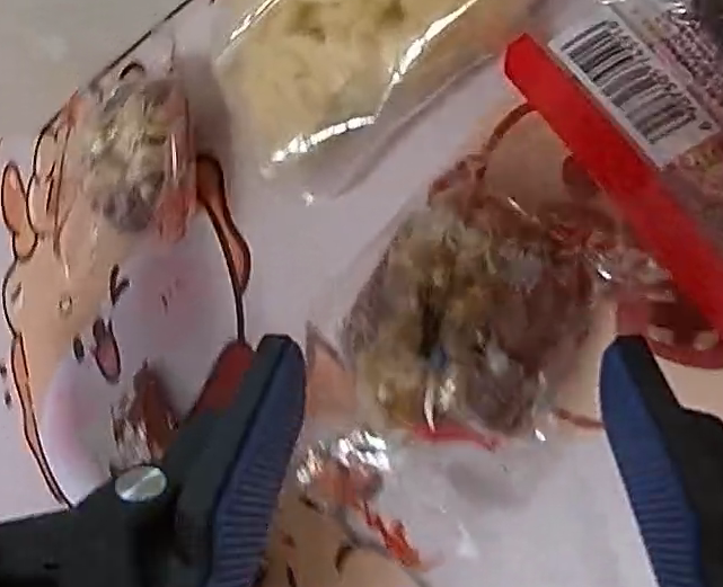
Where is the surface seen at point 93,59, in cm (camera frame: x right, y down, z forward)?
(-10.3, -8.3, 23.4)

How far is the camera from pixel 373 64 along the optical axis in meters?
0.15

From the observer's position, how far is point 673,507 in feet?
0.26

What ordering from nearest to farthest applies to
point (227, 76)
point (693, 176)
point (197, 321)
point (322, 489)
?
point (693, 176), point (227, 76), point (322, 489), point (197, 321)

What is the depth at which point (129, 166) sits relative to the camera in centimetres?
19.0

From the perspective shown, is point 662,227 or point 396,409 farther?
point 396,409

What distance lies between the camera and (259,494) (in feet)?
0.32

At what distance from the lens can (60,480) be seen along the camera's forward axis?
28.5 centimetres

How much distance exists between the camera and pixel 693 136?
0.12 metres

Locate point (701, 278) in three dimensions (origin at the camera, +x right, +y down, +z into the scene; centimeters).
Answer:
(6.1, -0.1, 11.5)

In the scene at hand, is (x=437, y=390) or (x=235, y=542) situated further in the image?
(x=437, y=390)

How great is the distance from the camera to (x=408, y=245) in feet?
0.46

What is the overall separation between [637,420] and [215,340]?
146 millimetres

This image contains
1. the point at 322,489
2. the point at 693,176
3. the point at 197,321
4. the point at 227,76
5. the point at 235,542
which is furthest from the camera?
the point at 197,321

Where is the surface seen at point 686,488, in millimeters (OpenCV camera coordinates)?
(40, 26, 79)

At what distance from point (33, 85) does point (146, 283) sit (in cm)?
9.0

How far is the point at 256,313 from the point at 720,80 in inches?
5.54

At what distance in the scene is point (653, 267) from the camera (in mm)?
136

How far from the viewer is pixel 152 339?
23.4 cm

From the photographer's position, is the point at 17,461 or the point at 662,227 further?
the point at 17,461

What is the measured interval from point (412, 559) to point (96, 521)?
117 mm

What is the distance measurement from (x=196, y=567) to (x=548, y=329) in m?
0.08

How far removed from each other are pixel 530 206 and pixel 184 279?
12.1 centimetres
